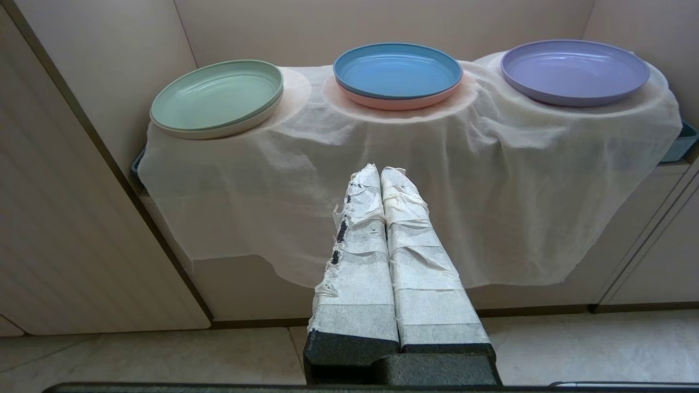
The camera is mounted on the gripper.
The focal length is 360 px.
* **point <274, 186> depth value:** 46.1 centimetres
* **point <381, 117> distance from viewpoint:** 47.6 centimetres
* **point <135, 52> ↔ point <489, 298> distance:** 74.3 centimetres
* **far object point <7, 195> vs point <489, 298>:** point <489, 298>
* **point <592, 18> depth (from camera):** 67.6 centimetres
